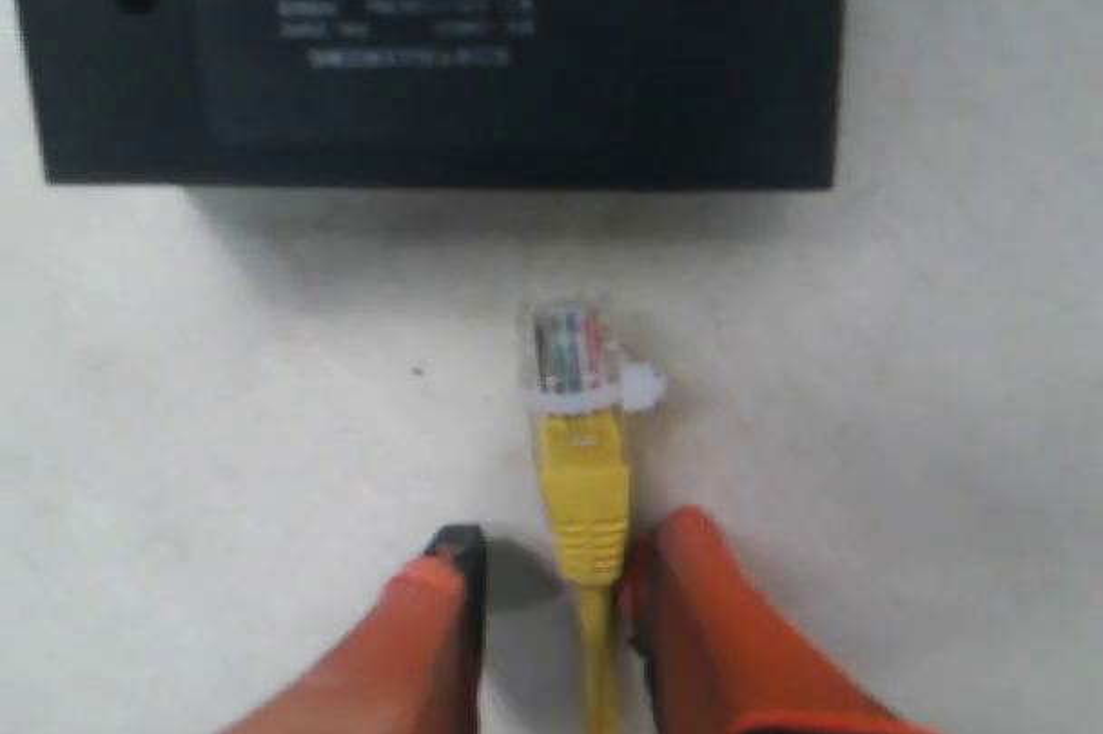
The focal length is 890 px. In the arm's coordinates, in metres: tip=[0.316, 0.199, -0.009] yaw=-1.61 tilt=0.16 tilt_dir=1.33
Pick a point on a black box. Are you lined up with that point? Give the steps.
Black box: at (191, 69)
Where the gripper would land: (573, 590)
Error right in the picture ≈ -0.037 m
Error up in the picture ≈ 0.066 m
Picture right, in the arm's axes = (cos(yaw), sin(yaw)) = (cos(-1.61), sin(-1.61)) = (-0.039, -0.999)
Picture up, in the arm's axes = (-sin(yaw), cos(yaw)) = (0.999, -0.039)
Move = error right × picture right + error up × picture up = -0.037 × (-0.039, -0.999) + 0.066 × (0.999, -0.039) = (0.067, 0.034) m
New position = tip + move = (0.316, 0.199) + (0.067, 0.034) = (0.383, 0.233) m
Length of the move = √(0.067² + 0.034²) = 0.075 m
Lined up (within 0.02 m)? 0.075 ≥ 0.02, so no
